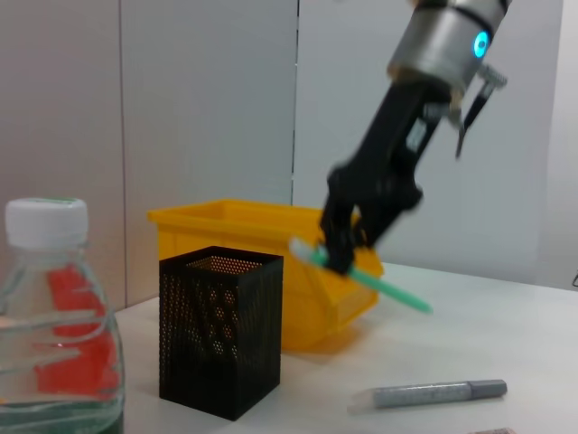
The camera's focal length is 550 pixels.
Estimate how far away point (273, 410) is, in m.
0.419
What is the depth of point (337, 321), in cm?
50.1
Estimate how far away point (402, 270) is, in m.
0.844
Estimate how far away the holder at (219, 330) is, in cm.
43.3
